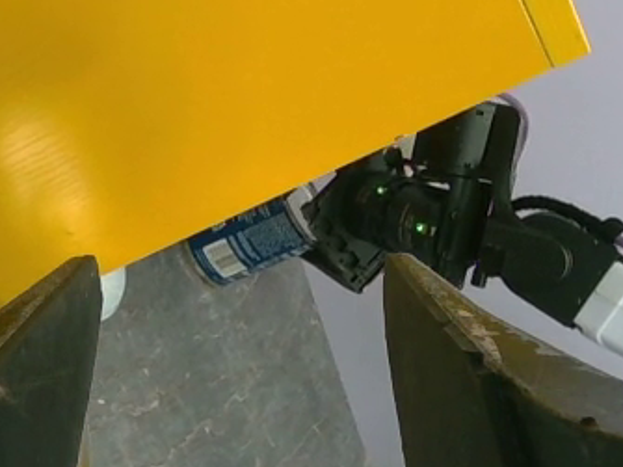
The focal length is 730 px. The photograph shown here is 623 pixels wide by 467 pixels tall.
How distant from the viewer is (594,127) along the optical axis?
2.702 feet

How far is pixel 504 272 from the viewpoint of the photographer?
478mm

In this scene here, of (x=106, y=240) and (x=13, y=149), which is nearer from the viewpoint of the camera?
(x=13, y=149)

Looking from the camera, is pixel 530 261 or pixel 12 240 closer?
pixel 12 240

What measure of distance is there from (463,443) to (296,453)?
629 mm

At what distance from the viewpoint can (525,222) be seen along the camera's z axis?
479 millimetres

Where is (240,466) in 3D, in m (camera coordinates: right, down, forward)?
(-0.059, 0.190, 0.609)

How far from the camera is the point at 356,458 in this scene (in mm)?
821

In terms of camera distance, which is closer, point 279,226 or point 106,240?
point 106,240

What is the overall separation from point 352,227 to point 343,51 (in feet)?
1.151

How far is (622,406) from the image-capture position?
0.079 meters

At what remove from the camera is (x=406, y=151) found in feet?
1.907

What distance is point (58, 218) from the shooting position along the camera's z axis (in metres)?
0.268

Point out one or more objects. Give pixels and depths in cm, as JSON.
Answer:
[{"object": "counter", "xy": [231, 412], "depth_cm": 62.4}]

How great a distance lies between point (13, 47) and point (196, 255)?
0.445 m

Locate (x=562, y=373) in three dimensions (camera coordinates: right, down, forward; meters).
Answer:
(0.030, 0.017, 0.092)

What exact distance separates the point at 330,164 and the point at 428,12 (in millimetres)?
69

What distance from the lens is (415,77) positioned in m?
0.232
